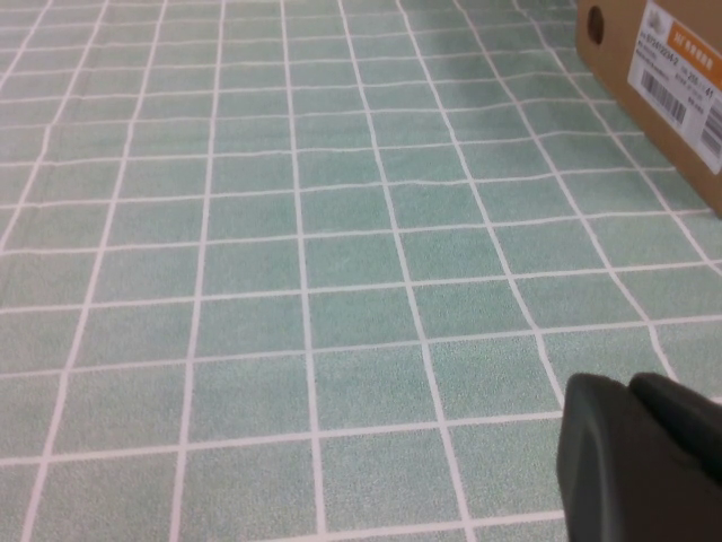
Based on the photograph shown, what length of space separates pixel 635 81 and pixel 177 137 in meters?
0.271

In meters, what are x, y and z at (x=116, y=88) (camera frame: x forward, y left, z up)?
(0.447, 0.156, 0.124)

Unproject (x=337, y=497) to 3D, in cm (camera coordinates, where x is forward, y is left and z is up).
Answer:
(22.9, 0.6, -7.3)

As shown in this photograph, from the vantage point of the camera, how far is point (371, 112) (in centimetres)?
42.3

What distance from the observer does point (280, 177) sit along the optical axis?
37.1cm

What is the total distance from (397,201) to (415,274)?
0.057m

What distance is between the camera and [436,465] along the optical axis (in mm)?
238

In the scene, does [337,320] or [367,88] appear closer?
[337,320]

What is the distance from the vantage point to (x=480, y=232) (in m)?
0.334

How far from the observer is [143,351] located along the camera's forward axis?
278 millimetres

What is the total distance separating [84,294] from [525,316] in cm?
19.3

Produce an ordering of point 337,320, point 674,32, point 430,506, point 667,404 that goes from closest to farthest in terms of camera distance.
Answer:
point 667,404
point 430,506
point 337,320
point 674,32

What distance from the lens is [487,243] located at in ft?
1.076

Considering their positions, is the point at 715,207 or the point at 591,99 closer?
the point at 715,207

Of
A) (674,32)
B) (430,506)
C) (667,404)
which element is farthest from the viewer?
(674,32)

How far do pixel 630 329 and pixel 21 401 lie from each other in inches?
9.56

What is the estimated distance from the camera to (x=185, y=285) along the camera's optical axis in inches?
12.10

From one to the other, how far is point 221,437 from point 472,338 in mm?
108

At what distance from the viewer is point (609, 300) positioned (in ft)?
0.977

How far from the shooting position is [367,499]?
0.229 meters

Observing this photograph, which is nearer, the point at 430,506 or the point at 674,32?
the point at 430,506

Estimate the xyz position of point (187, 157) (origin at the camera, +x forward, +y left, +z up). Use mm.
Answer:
(386, 95, 69)
